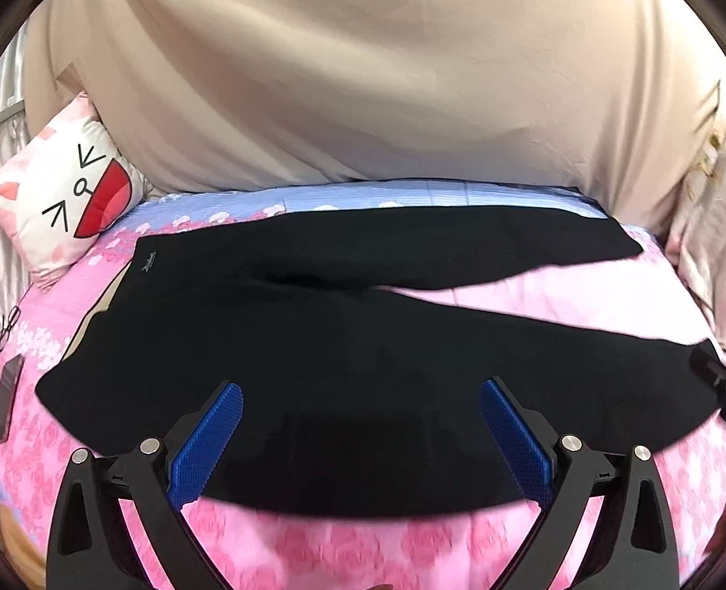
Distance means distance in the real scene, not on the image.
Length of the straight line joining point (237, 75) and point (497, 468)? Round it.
58cm
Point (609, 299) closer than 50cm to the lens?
yep
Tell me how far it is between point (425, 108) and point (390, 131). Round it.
7cm
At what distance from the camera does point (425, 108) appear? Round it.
38cm
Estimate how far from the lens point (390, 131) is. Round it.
42cm
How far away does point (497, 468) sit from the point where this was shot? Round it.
18cm
